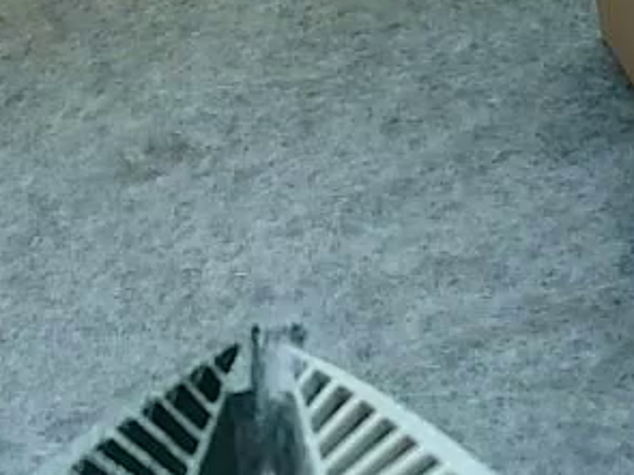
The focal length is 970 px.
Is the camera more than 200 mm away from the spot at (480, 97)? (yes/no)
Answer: Yes.
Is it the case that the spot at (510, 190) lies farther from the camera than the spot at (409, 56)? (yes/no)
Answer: No.
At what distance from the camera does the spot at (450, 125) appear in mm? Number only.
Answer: 274
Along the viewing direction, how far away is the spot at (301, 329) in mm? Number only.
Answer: 239
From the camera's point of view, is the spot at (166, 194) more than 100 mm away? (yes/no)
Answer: Yes.
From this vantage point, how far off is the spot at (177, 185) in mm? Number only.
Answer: 286
